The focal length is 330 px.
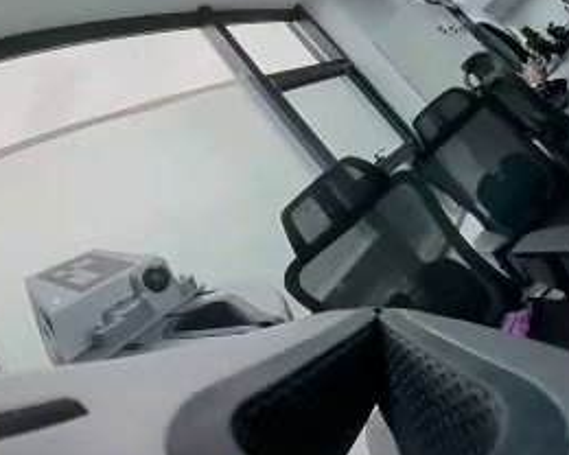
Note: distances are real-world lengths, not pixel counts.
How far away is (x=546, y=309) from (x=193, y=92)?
182.8 centimetres

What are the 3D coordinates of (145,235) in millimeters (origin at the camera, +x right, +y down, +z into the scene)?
(-557, 42, 1372)

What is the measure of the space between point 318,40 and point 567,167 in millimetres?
2050

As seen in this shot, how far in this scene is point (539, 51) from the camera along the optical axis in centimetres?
272.7

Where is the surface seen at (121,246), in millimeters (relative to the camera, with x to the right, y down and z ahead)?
(-633, 86, 1317)

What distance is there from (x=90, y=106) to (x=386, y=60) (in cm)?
188.4

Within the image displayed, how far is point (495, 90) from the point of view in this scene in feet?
3.725

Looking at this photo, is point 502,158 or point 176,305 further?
point 502,158

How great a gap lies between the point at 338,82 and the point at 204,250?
5.206 ft

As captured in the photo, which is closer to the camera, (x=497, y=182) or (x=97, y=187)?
(x=497, y=182)

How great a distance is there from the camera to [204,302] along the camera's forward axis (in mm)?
223

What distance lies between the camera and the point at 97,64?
5.100 feet

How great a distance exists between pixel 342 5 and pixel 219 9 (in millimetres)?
956

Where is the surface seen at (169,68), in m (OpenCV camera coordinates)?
(-0.677, -0.840, 1.742)

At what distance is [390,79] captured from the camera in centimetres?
217.4

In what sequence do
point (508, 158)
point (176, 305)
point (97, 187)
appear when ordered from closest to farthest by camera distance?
point (176, 305) < point (508, 158) < point (97, 187)

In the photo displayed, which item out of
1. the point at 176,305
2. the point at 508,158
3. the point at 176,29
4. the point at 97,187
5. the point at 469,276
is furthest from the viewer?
the point at 176,29

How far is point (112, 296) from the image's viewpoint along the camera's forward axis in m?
0.204

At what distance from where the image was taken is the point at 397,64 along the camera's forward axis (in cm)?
211.8

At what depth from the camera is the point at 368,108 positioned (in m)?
2.302

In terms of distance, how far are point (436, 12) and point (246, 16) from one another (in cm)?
144.2

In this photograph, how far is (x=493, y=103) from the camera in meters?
1.195
